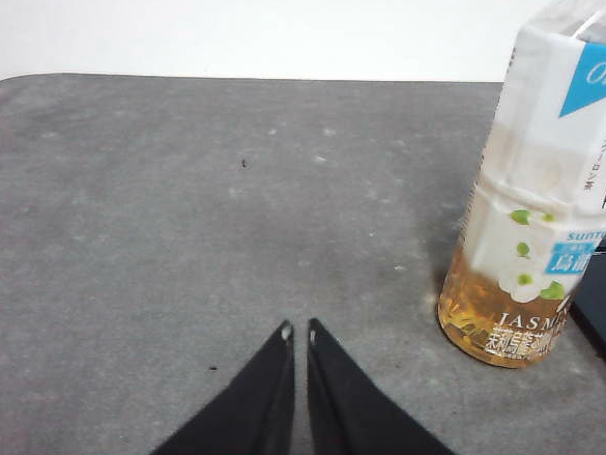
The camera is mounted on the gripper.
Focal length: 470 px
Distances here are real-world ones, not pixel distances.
**Distance of point <254, 51> relative to point <228, 30>?**
0.044 meters

**Depth to point <44, 122>, please.**
0.524 meters

**Give me the depth of point <228, 30>.**
0.648 meters

**Point <254, 51> — depth?**
0.665 meters

**Is the distance from the camera to point <16, 238> greater than the distance to point <324, 172>?**
No

**How far is point <188, 38> from where the picture was taken?**
0.651 meters

**How far from the camera would you say point <485, 58> is?**
0.691 meters

